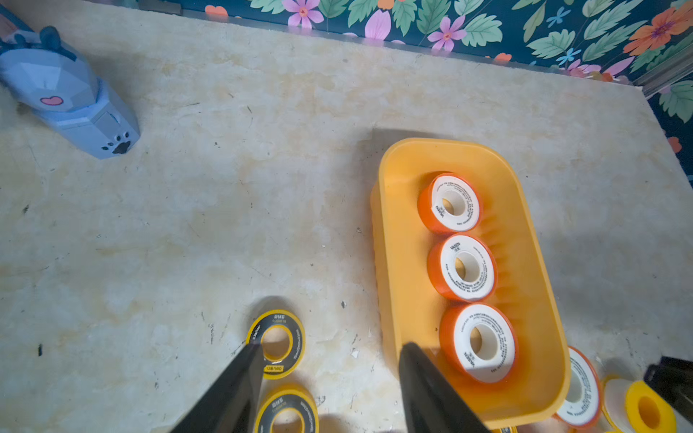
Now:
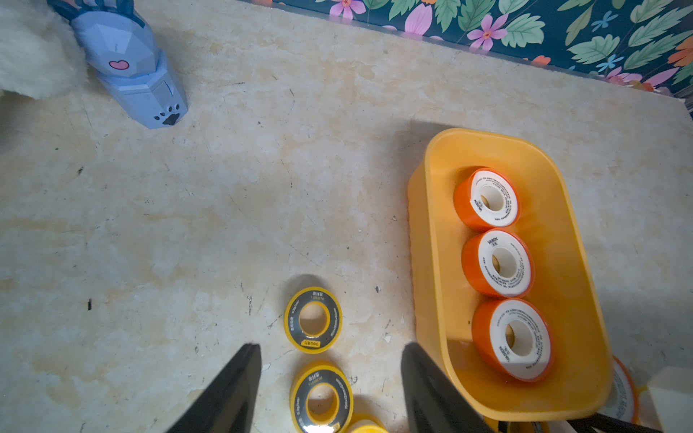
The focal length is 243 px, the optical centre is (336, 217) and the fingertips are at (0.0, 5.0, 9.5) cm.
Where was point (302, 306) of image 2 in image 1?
[264, 331]
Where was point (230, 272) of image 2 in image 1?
[190, 301]
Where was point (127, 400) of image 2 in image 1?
out of view
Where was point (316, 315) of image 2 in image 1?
[279, 338]
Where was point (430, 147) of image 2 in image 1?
[385, 158]
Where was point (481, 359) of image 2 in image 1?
[449, 366]
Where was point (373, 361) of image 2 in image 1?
[340, 379]
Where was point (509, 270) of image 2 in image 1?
[473, 274]
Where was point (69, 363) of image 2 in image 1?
[19, 414]
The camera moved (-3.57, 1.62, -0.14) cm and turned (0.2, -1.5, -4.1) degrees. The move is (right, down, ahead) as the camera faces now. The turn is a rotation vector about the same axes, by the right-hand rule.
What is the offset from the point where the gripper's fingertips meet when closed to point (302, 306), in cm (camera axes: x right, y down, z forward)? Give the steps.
Same point in image 1: (264, 331)
Lens distortion: small
Without the rotation = (264, 331) rotated by (-0.2, 1.5, 4.1) degrees = (263, 326)
Shift in x = 263 − 302 = -39 px
Pixels from centre = 263 − 336 = -73 px
Depth = (focal length × move right − pixels from centre × move ahead) ÷ shift = (243 × (-3.57) − (-73) × (-0.14)) ÷ (-39) = (-867.51 − 10.22) ÷ (-39) = -877.73 ÷ (-39) = 22.5 cm
Right of the camera ≈ -3.1 cm
Down from the camera ≈ 7.7 cm
Offset = (right, down, depth) − fingertips = (-3.1, 7.7, 22.5) − (0.0, 5.0, 9.5) = (-3.1, 2.7, 13.0) cm
Between the fingers? no
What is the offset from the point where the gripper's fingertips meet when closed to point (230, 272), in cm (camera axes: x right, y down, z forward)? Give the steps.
Same point in image 1: (190, 301)
Lens distortion: small
Without the rotation = (190, 301) rotated by (-0.2, 1.5, 4.1) degrees = (193, 290)
Shift in x = 193 − 230 = -37 px
Pixels from centre = 193 − 336 = -143 px
Depth = (focal length × move right − pixels from centre × move ahead) ÷ shift = (243 × (-3.57) − (-143) × (-0.14)) ÷ (-37) = (-867.51 − 20.02) ÷ (-37) = -887.53 ÷ (-37) = 24.0 cm
Right of the camera ≈ -10.4 cm
Down from the camera ≈ 5.1 cm
Offset = (right, down, depth) − fingertips = (-10.4, 5.1, 24.0) − (0.0, 5.0, 9.5) = (-10.4, 0.1, 14.5) cm
Between the fingers? no
